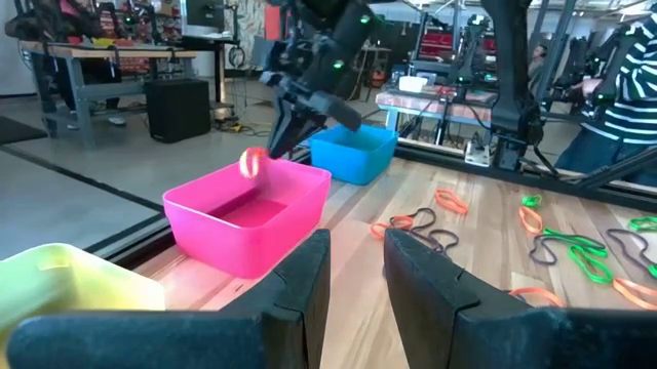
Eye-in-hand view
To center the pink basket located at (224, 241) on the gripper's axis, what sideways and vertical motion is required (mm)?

Go 113 millimetres left and 103 millimetres down.

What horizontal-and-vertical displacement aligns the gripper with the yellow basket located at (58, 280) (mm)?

Jog 219 millimetres left and 97 millimetres down.

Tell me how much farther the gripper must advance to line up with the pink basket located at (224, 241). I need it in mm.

187 millimetres along the approach axis.

